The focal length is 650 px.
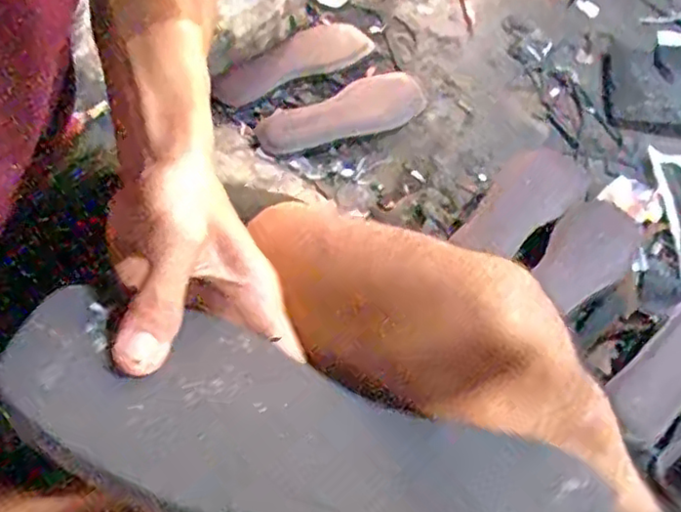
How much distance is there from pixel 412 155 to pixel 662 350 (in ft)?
1.304

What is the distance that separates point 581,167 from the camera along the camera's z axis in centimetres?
90.2

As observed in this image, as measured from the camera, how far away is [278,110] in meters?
0.893

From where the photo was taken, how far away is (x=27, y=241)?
37.5 centimetres

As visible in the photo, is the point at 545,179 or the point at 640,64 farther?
the point at 640,64

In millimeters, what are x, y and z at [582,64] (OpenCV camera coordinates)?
(387, -306, 1042)

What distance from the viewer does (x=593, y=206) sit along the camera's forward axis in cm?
85.2

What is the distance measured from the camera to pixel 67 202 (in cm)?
38.1

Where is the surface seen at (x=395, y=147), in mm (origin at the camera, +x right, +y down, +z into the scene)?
(77, -151, 910)

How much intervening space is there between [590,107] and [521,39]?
0.162m

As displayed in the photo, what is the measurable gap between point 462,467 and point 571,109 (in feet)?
2.758

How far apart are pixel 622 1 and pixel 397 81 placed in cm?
50.4

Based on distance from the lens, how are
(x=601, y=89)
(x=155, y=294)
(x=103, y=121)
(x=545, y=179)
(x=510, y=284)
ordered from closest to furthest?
1. (x=155, y=294)
2. (x=510, y=284)
3. (x=103, y=121)
4. (x=545, y=179)
5. (x=601, y=89)

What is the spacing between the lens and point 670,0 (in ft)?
3.773

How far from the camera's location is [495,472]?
27.3 centimetres

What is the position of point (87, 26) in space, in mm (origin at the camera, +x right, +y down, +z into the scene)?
(-144, -130, 372)

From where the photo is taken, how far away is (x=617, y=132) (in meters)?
0.968

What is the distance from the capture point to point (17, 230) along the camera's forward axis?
0.375 meters

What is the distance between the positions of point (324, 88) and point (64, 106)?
0.612 metres

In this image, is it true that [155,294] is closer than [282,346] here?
Yes

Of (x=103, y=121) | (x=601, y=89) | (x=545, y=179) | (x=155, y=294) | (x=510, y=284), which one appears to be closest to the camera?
(x=155, y=294)

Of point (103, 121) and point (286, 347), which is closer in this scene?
point (286, 347)

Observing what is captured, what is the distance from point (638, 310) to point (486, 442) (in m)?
0.586
